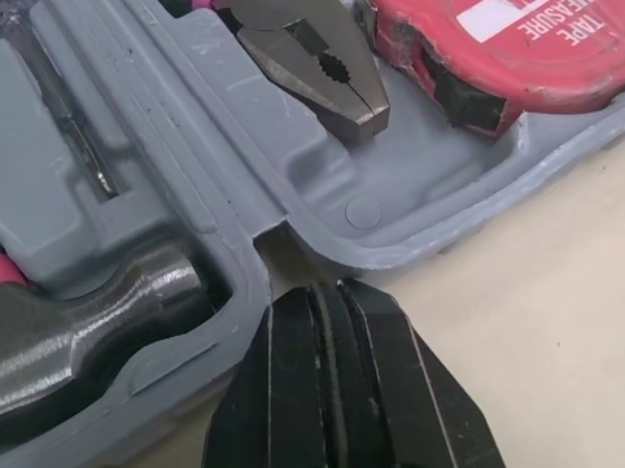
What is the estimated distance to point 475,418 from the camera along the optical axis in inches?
2.46

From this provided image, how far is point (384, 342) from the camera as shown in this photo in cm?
7.1

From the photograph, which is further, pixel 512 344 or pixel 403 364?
pixel 512 344

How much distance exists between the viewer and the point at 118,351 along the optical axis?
0.288ft

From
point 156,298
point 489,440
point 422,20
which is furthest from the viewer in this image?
point 422,20

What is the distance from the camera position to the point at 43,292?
0.095 m

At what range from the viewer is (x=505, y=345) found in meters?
0.100

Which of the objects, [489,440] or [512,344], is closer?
[489,440]

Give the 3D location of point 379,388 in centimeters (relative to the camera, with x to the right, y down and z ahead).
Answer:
(0.8, 1.9, 6.4)

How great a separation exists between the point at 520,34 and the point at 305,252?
69mm

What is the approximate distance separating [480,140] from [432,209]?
0.031 m

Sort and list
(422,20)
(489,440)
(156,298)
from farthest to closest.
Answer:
1. (422,20)
2. (156,298)
3. (489,440)

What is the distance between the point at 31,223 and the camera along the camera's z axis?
0.097 meters

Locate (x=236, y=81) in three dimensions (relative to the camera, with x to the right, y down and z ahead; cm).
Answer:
(-1.8, -3.5, 11.7)

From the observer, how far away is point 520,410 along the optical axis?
9.5 cm

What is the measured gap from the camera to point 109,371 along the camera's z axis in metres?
0.086

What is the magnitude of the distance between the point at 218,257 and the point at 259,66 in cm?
5.5

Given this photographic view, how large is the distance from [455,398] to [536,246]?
0.188ft

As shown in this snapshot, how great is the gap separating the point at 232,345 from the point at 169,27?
8.4cm

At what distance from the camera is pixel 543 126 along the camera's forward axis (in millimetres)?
108

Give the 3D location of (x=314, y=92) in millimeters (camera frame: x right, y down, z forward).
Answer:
(0, -32, 116)

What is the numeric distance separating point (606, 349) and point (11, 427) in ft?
0.361

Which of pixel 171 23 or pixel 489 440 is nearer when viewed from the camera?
pixel 489 440
